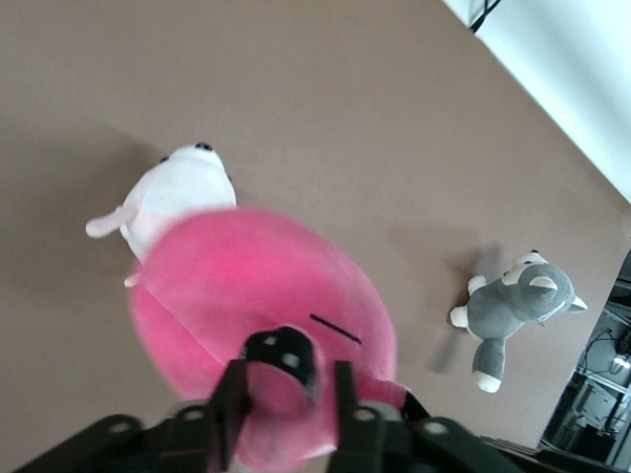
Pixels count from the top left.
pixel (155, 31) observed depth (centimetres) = 46
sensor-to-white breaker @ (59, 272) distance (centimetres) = not in view
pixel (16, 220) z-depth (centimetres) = 43
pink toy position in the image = (259, 283)
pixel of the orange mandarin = not in frame
